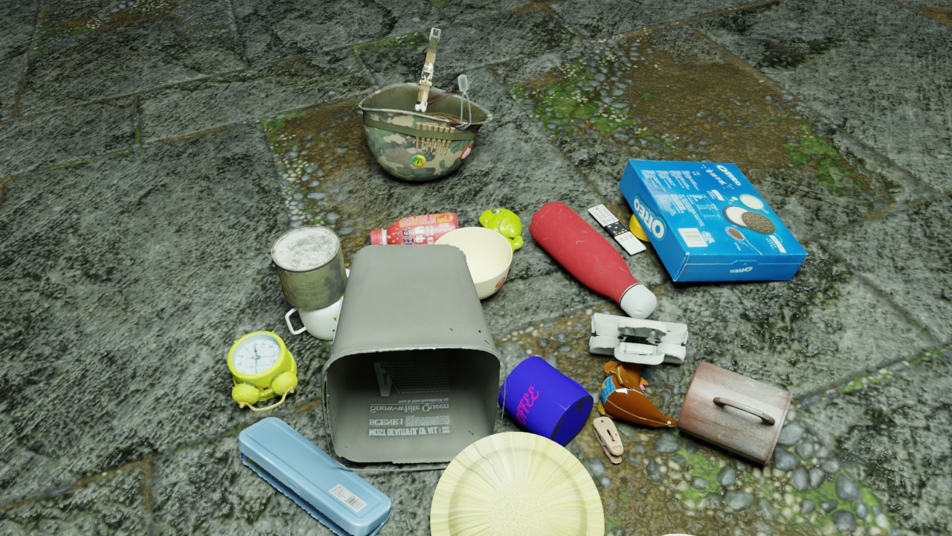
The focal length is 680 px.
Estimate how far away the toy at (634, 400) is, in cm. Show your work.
Edges: (604, 365), (676, 424)
True size: about 11.6 cm
Size in the image = sqrt((676 - 604)^2 + (424 - 365)^2) = 93 px
Distance from the camera = focal length * true size / size in the image = 680 * 11.6 / 93 = 84.8 cm
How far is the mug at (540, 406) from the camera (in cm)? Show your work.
Edges: (507, 376), (582, 427)
True size: about 11.1 cm
Size in the image = sqrt((582 - 507)^2 + (427 - 376)^2) = 91 px
Distance from the camera = focal length * true size / size in the image = 680 * 11.1 / 91 = 82.9 cm
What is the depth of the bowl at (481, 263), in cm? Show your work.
Edges: (447, 232), (495, 292)
True size: about 11.2 cm
Size in the image = sqrt((495 - 447)^2 + (292 - 232)^2) = 77 px
Distance from the camera = focal length * true size / size in the image = 680 * 11.2 / 77 = 98.9 cm
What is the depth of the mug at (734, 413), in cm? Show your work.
Edges: (685, 396), (781, 430)
True size: about 11.6 cm
Size in the image = sqrt((781 - 685)^2 + (430 - 396)^2) = 102 px
Distance from the camera = focal length * true size / size in the image = 680 * 11.6 / 102 = 77.3 cm
